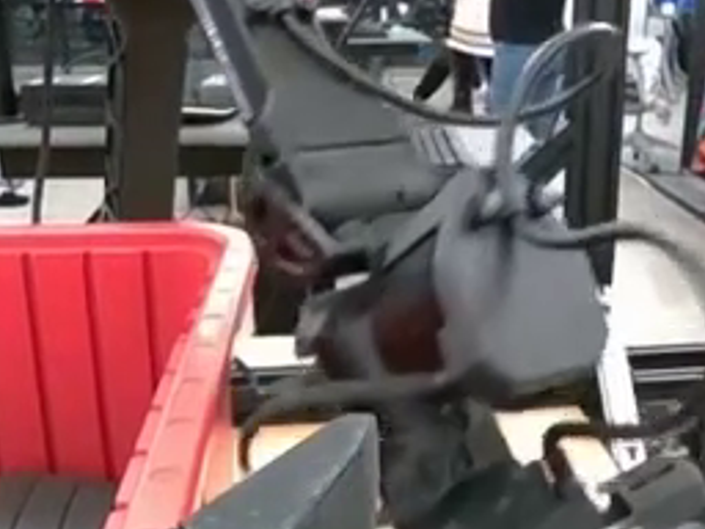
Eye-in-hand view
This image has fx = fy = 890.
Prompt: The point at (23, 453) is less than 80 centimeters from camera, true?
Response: yes

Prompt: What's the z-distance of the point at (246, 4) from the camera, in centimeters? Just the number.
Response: 40.8

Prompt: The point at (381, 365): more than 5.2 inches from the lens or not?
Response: yes

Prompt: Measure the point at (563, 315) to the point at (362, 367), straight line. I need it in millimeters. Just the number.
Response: 81

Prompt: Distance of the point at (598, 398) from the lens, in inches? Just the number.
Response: 26.6

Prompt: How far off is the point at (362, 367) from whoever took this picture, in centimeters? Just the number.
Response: 32.8

